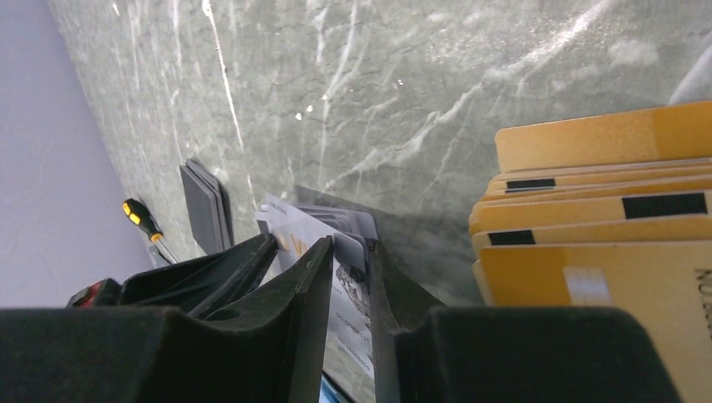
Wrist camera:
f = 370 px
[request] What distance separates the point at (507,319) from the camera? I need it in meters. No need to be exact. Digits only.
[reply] 0.03
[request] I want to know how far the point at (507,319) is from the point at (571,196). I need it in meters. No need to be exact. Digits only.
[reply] 0.06
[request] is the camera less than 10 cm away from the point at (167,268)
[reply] No
